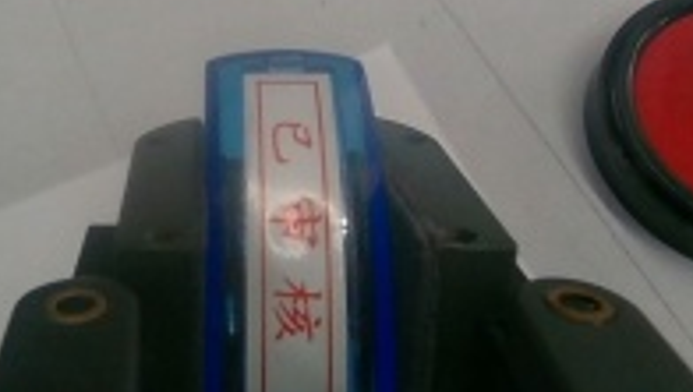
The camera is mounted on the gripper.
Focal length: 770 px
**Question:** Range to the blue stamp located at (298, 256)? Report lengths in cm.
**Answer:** roughly 8.7 centimeters

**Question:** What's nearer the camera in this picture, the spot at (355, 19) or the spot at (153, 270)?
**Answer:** the spot at (153, 270)

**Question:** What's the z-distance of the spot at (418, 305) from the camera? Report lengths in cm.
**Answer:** roughly 8.2 centimeters

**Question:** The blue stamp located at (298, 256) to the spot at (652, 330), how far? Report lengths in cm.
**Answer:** roughly 3.5 centimeters

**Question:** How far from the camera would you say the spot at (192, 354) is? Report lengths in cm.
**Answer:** roughly 7.9 centimeters

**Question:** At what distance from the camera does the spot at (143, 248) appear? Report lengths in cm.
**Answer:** roughly 7.5 centimeters

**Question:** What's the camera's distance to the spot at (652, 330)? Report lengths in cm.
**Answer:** roughly 7.5 centimeters

